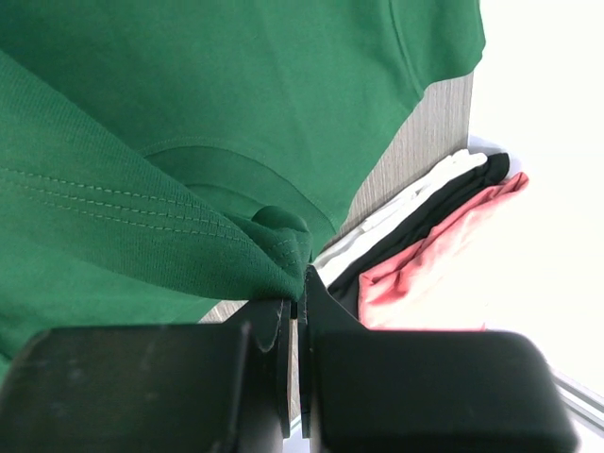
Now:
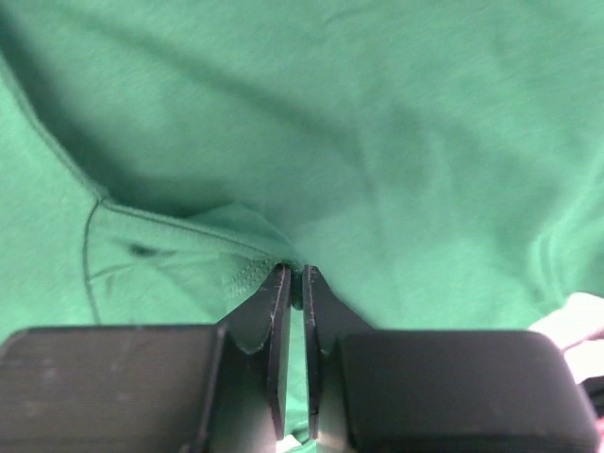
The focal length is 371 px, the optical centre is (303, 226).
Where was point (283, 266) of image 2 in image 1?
moved
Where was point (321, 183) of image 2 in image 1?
out of view
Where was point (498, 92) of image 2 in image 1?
out of view
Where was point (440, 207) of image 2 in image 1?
out of view
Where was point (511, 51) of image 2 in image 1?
out of view
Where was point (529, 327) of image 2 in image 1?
[402, 133]
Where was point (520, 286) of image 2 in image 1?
[384, 78]
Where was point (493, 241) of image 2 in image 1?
[350, 16]
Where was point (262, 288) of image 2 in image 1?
on the gripper
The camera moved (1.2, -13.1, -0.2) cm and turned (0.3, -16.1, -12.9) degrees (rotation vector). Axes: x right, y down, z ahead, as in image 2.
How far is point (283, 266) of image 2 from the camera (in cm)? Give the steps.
Match in image 1: it moved, so can't triangulate
Depth by eye ≈ 14.0 cm
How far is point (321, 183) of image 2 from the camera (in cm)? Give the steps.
Match in image 1: out of view, so can't triangulate
Depth by eye ≈ 17.1 cm
